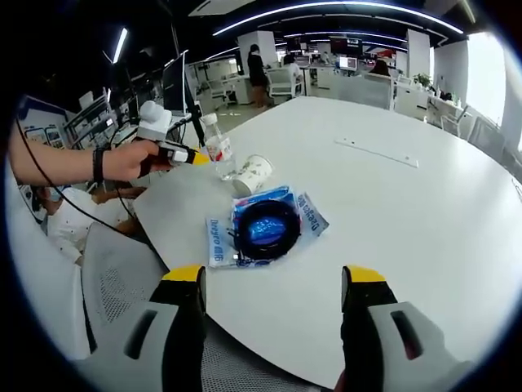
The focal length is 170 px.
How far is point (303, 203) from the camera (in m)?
0.325
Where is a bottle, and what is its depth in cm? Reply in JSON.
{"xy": [218, 144], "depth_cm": 38.4}
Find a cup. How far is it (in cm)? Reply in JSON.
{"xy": [258, 167], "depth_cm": 37.1}
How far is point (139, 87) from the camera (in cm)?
329.8
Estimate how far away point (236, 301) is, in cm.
21.7
